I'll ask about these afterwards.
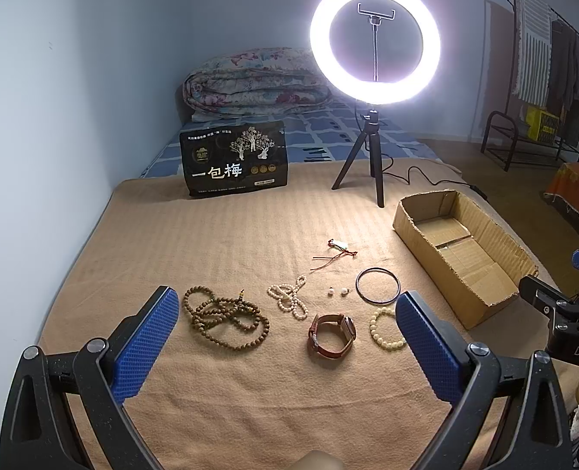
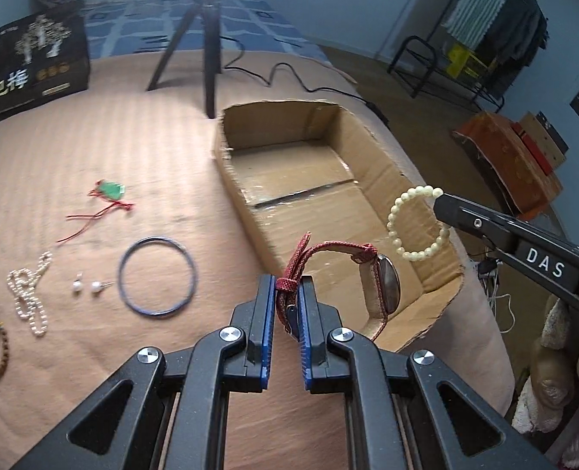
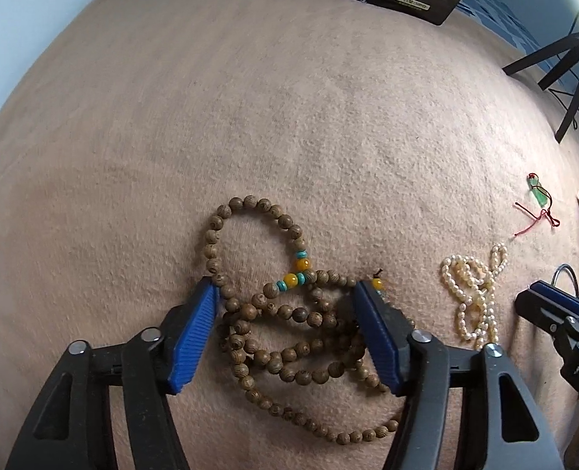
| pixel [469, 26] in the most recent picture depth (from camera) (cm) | 23.1 |
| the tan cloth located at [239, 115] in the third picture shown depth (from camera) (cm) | 13.8 |
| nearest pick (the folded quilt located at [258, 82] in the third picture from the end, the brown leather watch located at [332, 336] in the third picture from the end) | brown leather watch |
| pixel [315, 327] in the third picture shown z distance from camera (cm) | 11.2 |
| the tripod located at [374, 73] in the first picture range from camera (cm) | 42.3 |
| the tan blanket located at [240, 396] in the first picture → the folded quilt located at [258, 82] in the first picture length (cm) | 119.2 |
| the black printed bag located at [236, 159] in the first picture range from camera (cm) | 56.0 |
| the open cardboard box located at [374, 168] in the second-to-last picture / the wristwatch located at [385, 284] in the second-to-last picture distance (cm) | 21.1 |
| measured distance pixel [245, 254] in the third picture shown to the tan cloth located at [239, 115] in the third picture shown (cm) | 7.9 |
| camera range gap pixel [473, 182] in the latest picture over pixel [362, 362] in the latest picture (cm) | 3.6 |
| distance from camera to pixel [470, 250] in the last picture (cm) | 13.2 |
